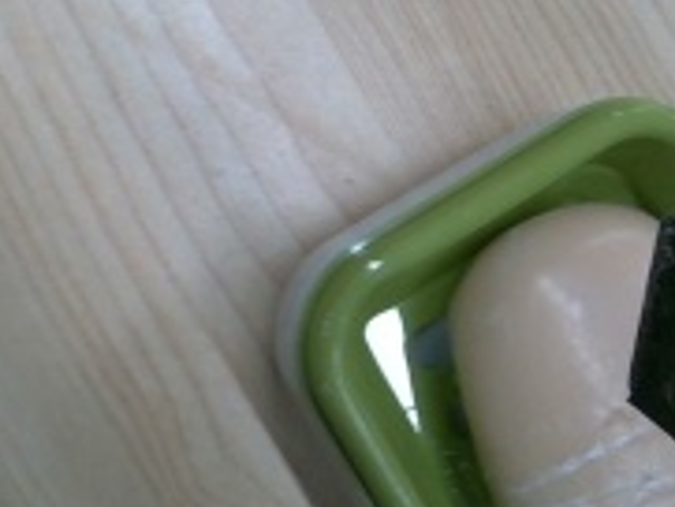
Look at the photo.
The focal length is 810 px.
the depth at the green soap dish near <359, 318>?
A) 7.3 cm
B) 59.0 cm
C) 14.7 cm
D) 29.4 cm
C)
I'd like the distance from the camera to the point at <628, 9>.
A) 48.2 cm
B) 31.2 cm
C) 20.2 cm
C)
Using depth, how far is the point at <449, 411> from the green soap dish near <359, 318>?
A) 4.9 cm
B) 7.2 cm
A)
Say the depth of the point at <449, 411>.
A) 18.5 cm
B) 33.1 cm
A)
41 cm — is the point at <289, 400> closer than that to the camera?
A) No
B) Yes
B)
